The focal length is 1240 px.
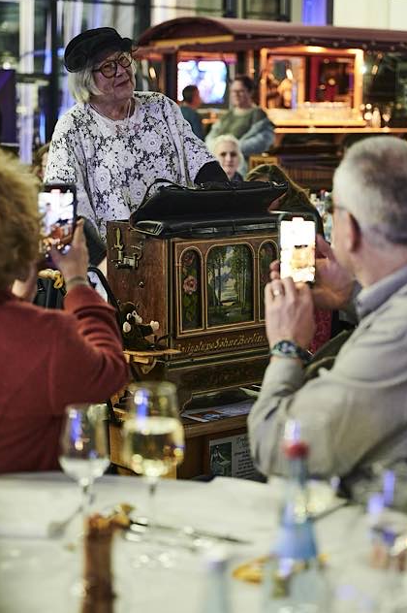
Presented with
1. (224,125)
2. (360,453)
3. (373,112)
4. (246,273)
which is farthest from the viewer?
(373,112)

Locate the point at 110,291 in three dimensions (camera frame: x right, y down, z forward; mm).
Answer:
(-305, -49, 4074)

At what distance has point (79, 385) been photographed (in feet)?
8.30

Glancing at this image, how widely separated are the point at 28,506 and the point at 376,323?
2.46 feet

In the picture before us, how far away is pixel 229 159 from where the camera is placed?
26.5ft

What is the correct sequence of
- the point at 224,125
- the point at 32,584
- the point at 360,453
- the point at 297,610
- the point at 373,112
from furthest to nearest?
the point at 373,112 → the point at 224,125 → the point at 360,453 → the point at 32,584 → the point at 297,610

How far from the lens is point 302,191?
548cm

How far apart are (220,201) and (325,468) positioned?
6.33ft

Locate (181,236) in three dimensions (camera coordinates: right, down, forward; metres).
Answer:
(-0.07, -0.22, 3.88)

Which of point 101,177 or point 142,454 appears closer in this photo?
point 142,454

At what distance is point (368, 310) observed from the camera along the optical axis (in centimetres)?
252

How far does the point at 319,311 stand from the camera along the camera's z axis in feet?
16.2

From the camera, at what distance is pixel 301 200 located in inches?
211

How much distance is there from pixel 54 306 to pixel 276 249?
0.83m

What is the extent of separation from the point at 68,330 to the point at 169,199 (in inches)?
55.8

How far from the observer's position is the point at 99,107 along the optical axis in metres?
4.61

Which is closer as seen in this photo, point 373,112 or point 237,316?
point 237,316

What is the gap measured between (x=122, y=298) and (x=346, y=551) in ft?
7.30

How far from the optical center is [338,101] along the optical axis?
47.5 ft

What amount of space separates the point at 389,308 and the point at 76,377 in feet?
2.12

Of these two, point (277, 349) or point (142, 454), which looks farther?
point (277, 349)

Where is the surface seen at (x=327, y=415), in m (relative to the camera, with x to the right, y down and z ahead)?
(0.23, 0.21, 2.33)

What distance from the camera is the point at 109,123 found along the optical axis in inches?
181
